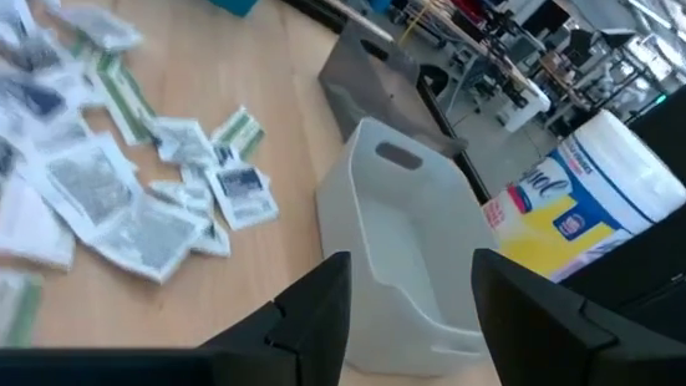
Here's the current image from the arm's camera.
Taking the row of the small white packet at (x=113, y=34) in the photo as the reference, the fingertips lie below it.
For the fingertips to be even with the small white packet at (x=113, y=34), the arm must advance 25 centimeters.
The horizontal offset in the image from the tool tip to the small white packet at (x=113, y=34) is 22 centimeters left.
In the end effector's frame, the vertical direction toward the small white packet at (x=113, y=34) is up.
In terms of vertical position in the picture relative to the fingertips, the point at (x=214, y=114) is further up.
